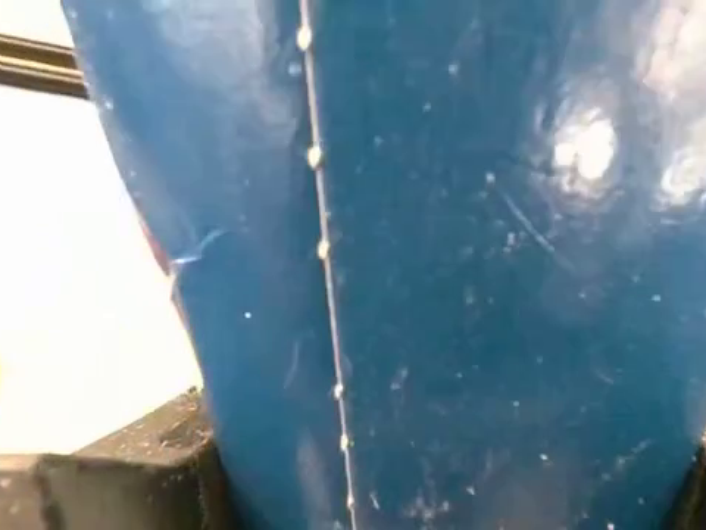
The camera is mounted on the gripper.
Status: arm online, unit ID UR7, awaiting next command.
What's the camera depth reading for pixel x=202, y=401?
Around 2.8 in.
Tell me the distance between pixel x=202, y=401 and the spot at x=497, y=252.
Around 1.9 in.
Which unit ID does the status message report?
The status message reports unit ID UR7.
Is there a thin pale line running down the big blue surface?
Yes, a thin pale line runs down the blue surface.
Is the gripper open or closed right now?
Open, with its fingers spread apart
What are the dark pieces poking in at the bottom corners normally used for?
Gripping and holding things
